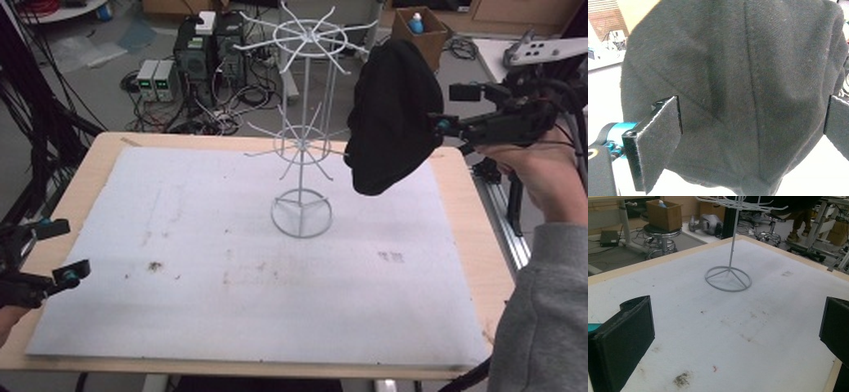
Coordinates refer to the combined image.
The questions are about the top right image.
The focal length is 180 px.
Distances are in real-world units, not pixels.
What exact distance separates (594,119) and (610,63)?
73.0 centimetres

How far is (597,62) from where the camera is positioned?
198.8cm

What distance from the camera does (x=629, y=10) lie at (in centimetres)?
172.5

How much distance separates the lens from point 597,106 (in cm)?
163.4

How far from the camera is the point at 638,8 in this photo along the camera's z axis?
5.677ft

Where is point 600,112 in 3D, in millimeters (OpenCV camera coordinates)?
(-988, 120, 1578)

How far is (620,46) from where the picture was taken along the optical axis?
7.069ft

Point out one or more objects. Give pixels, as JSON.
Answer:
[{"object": "cap", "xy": [736, 82]}]

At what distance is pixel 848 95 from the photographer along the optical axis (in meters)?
1.505

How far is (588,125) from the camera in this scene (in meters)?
1.482

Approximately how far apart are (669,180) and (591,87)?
6.018 ft

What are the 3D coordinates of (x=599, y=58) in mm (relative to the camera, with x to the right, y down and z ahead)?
(-1286, -432, 2039)

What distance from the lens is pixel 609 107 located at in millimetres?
1612
